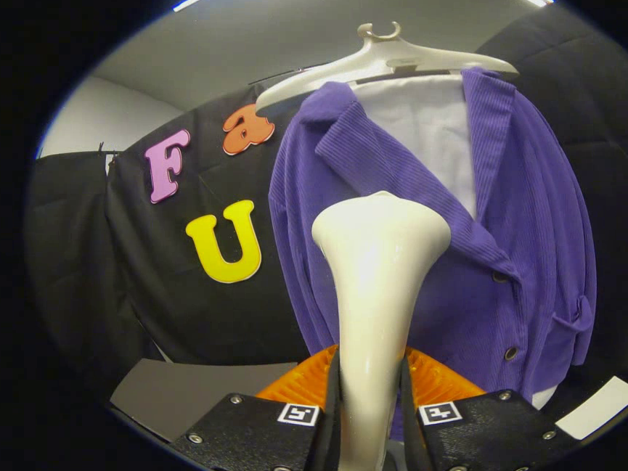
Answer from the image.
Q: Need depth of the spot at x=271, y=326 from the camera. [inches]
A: 33.2in, roughly.
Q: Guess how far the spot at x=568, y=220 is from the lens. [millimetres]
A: It's 146mm away.
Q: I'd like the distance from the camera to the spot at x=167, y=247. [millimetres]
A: The camera is 857mm from the spot at x=167, y=247.
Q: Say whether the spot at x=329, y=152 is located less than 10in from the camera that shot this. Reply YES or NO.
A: YES
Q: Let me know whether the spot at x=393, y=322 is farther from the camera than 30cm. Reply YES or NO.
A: NO
